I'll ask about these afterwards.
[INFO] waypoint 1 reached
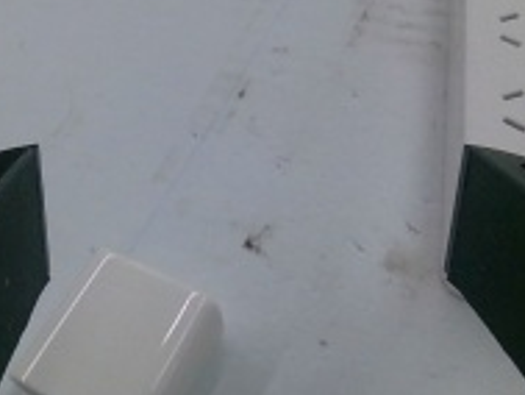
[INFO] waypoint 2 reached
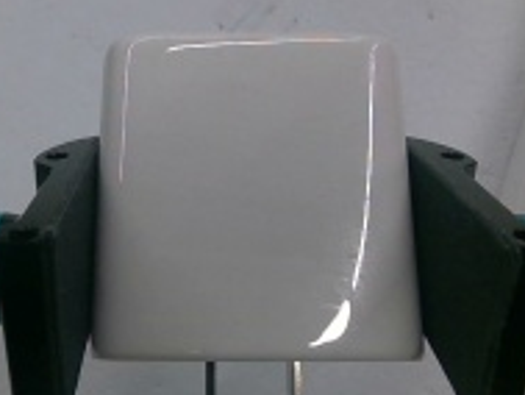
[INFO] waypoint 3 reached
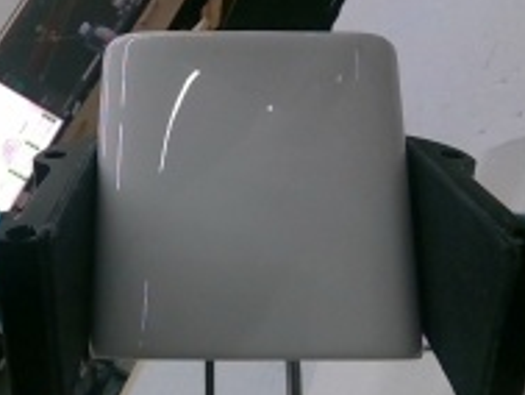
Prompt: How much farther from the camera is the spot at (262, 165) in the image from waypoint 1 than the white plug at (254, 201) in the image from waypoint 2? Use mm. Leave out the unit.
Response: 166

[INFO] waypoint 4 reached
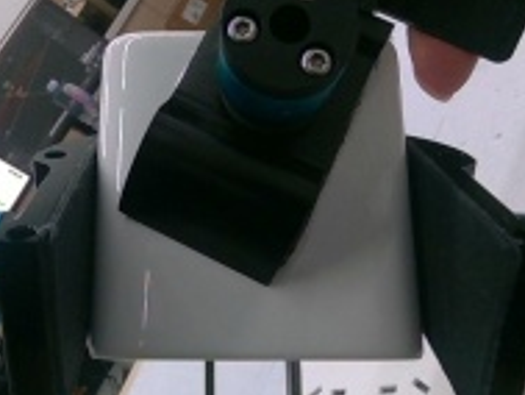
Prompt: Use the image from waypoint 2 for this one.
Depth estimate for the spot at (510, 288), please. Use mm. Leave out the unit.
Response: 63

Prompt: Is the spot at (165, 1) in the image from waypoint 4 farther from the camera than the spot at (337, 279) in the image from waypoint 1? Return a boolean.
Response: True

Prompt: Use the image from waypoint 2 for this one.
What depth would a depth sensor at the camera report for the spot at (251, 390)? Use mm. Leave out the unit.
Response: 160

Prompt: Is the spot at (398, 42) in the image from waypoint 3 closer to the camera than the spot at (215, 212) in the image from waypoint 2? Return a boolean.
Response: False

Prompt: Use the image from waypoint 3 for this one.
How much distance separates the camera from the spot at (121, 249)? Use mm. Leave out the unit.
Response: 77

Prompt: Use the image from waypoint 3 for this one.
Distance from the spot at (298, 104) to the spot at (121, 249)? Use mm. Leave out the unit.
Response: 31

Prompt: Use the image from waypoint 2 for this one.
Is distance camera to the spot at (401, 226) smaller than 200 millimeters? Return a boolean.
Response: True

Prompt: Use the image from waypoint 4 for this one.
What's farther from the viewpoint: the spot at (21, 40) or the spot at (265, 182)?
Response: spot at (21, 40)

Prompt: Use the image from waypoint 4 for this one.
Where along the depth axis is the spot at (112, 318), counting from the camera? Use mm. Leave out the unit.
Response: 80

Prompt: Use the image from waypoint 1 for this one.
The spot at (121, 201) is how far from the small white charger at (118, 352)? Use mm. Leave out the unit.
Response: 77

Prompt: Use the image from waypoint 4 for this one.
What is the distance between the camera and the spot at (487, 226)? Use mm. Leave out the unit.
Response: 72

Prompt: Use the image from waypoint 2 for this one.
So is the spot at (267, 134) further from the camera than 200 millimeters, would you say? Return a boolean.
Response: False

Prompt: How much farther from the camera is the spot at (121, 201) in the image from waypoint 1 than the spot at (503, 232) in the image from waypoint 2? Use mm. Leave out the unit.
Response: 171

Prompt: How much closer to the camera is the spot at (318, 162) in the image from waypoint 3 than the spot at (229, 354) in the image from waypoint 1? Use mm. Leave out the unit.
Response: 120

